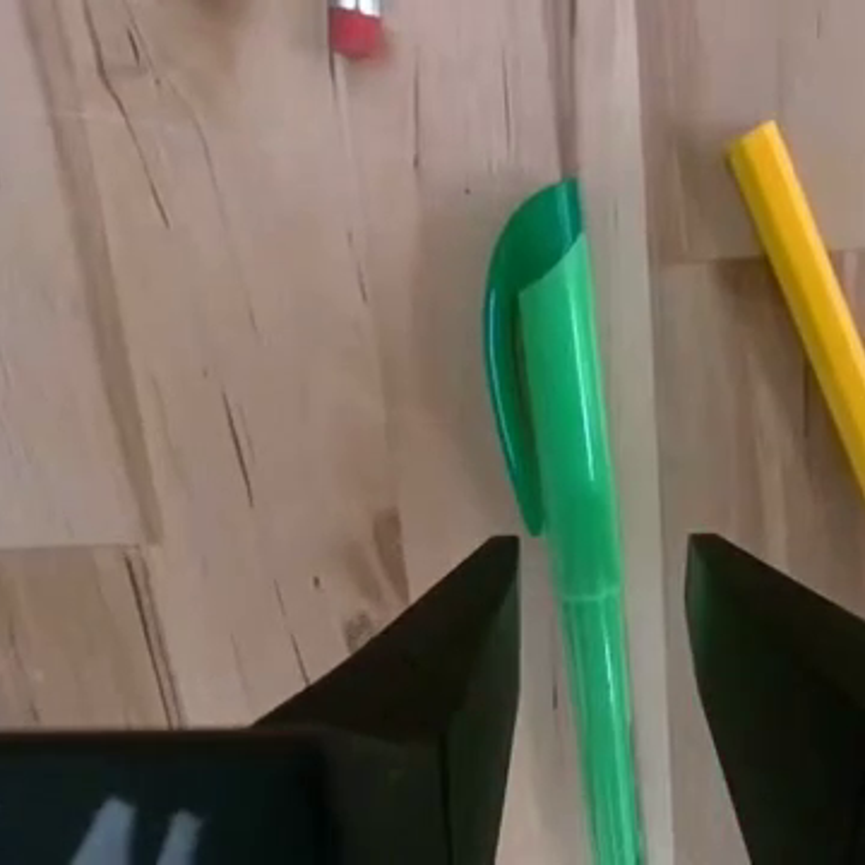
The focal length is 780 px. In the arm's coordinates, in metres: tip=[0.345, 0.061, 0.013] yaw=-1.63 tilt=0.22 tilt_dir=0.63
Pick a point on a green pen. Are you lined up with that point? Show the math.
Green pen: at (573, 457)
Spot straight below the gripper: (618, 530)
Gap right in the picture ≈ -0.007 m
Gap up in the picture ≈ 0.013 m
Picture right, in the arm's axes = (cos(yaw), sin(yaw)) = (cos(-1.63), sin(-1.63)) = (-0.059, -0.998)
Picture up, in the arm's axes = (-sin(yaw), cos(yaw)) = (0.998, -0.059)
Move = gap right × picture right + gap up × picture up = -0.007 × (-0.059, -0.998) + 0.013 × (0.998, -0.059) = (0.013, 0.006) m
New position = tip + move = (0.345, 0.061) + (0.013, 0.006) = (0.358, 0.067) m
Length of the move = √(0.013² + 0.006²) = 0.014 m
Lined up (within 0.02 m)? 0.014 < 0.02, so yes
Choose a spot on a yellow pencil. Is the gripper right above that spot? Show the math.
Yellow pencil: at (849, 397)
Spot straight below the gripper: (618, 530)
Gap right in the picture ≈ 0.035 m
Gap up in the picture ≈ 0.022 m
Picture right, in the arm's axes = (cos(yaw), sin(yaw)) = (cos(-1.63), sin(-1.63)) = (-0.059, -0.998)
Picture up, in the arm's axes = (-sin(yaw), cos(yaw)) = (0.998, -0.059)
Move = gap right × picture right + gap up × picture up = 0.035 × (-0.059, -0.998) + 0.022 × (0.998, -0.059) = (0.020, -0.036) m
New position = tip + move = (0.345, 0.061) + (0.020, -0.036) = (0.365, 0.025) m
Length of the move = √(0.020² + (-0.036)²) = 0.041 m
Lined up (within 0.02 m)? 0.041 ≥ 0.02, so no
